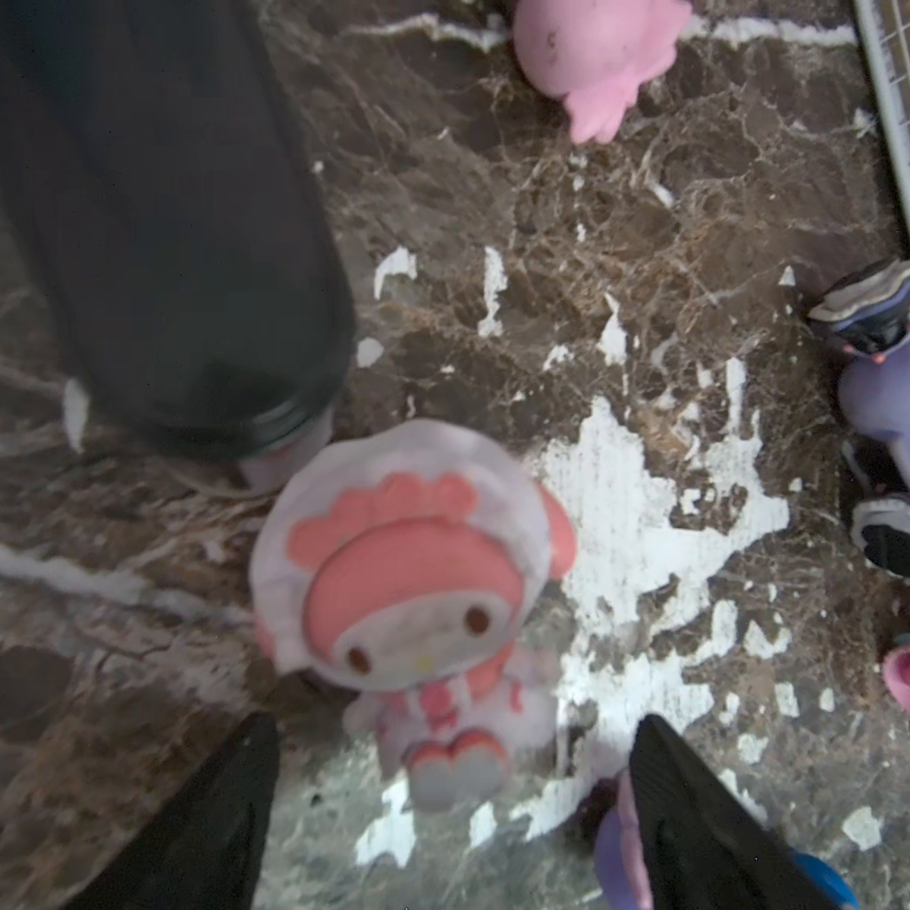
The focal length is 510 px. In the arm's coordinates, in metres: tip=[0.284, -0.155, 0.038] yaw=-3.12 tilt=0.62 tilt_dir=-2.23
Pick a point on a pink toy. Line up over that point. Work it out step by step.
Pink toy: at (412, 582)
Where the gripper would land: (454, 740)
Offset right in the image: about -0.013 m
Offset up in the image: about 0.031 m
Image right, in the arm's axes = (cos(yaw), sin(yaw)) = (cos(-3.12), sin(-3.12)) = (-1.000, -0.022)
Image up, in the arm's axes = (-sin(yaw), cos(yaw)) = (0.022, -1.000)
Move = offset right * image right + offset up * image up = -0.013 * (-1.000, -0.022) + 0.031 * (0.022, -1.000) = (0.014, -0.031) m
New position = tip + move = (0.284, -0.155) + (0.014, -0.031) = (0.298, -0.186) m
Length of the move = sqrt(0.014^2 + (-0.031)^2) = 0.034 m
Lined up already (within 0.02 m)? 0.034 >= 0.02, so no
